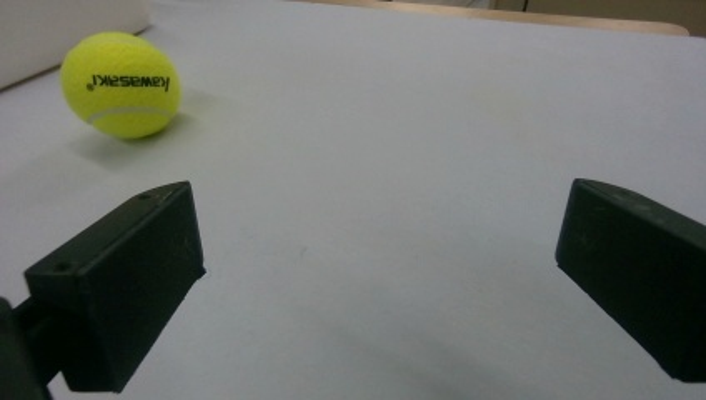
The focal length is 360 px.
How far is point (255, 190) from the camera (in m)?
0.20
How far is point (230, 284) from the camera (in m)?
0.16
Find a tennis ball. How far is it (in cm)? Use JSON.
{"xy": [120, 87], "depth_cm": 21.3}
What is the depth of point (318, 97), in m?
0.27
